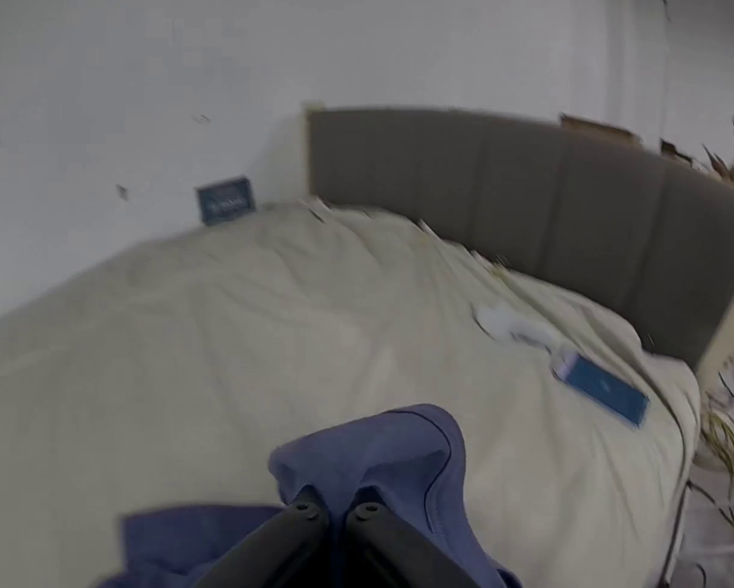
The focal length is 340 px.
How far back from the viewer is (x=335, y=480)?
10.1 cm

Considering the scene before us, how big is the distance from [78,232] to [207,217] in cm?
41.3

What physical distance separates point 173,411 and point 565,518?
1.478 feet

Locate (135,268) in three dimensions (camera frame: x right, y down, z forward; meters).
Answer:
(-0.561, -0.079, 0.710)

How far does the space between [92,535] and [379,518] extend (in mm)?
343

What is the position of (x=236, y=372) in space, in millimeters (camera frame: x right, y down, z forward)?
(-168, 99, 411)

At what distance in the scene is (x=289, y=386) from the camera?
39.4 centimetres

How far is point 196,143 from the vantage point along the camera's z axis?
2.959 feet

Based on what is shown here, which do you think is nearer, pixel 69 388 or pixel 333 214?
pixel 69 388

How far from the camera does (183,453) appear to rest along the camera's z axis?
0.994ft

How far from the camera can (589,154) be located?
0.436m

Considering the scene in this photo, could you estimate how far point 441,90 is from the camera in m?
1.467

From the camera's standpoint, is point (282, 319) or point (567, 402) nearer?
point (567, 402)

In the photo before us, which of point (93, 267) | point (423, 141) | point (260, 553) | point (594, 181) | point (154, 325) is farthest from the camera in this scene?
point (93, 267)

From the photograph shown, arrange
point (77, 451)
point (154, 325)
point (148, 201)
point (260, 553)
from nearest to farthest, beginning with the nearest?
point (260, 553)
point (77, 451)
point (154, 325)
point (148, 201)

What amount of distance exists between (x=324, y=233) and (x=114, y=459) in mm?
631

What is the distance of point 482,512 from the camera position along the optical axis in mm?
264

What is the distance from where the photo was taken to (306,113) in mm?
1006

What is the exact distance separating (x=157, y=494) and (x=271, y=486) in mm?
123

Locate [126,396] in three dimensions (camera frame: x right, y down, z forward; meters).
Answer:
(-0.318, 0.129, 0.362)

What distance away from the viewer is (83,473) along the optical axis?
25.6 cm

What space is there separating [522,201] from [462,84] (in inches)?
53.96
